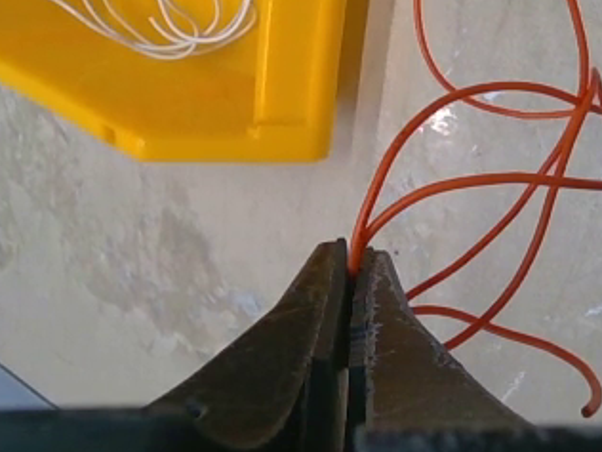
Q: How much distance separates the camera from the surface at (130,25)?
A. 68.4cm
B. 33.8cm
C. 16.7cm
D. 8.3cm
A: B.
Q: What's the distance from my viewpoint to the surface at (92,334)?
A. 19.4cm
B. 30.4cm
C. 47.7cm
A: C.
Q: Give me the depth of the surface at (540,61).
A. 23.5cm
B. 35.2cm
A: A.
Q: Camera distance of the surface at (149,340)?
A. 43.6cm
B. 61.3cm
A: A.
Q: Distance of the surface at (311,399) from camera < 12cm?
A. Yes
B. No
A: A.
